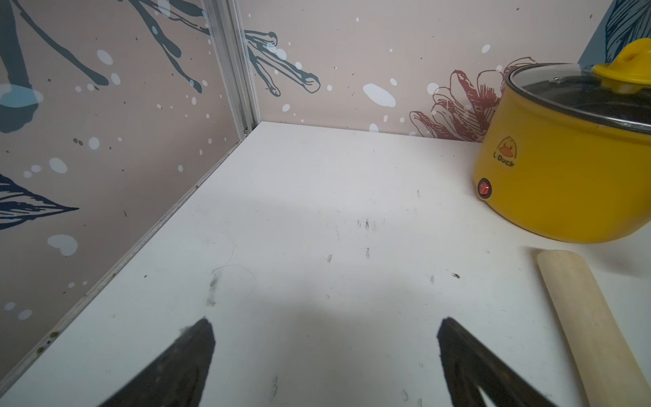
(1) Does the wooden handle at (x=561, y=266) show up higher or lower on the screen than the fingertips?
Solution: Higher.
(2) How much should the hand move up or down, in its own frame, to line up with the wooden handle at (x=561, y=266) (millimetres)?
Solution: Down by 52 millimetres.
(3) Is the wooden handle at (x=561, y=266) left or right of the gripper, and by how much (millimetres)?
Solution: Right by 208 millimetres.
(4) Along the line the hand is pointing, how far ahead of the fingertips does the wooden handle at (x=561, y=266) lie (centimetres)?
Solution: 9.1 centimetres.
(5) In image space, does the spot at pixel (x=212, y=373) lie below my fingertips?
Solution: Yes.
